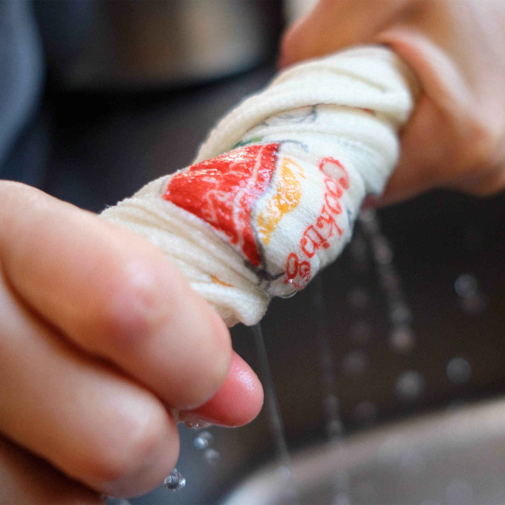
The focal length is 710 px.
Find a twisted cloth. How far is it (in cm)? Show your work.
Position in the image: (278, 182)
Opposite edges: (182, 271), (404, 66)
Size in pixels = sqrt((404 - 182)**2 + (271 - 66)**2) = 302 px
Actual size ~ 8.5 cm
Depth = focal length * actual size / size in pixels = 710 * 8.5 / 302 = 20.0 cm
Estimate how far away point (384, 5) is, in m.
0.281
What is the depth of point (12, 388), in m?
0.159
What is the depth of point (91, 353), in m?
0.162
